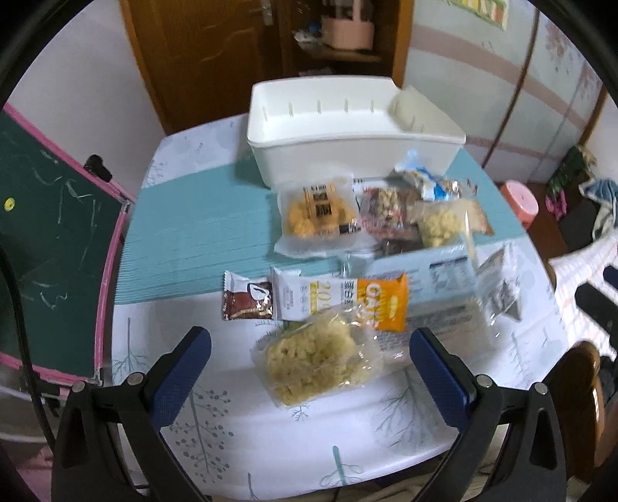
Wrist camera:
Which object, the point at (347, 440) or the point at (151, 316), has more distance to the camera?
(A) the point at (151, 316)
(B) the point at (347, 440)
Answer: (A)
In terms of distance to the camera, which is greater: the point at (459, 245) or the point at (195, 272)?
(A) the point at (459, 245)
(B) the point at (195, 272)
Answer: (B)
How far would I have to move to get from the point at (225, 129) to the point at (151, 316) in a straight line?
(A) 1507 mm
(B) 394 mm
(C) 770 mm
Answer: (B)
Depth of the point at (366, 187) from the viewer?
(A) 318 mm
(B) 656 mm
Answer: (A)
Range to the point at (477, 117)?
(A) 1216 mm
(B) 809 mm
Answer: (B)
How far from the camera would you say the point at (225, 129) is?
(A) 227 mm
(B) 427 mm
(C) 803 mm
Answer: (B)
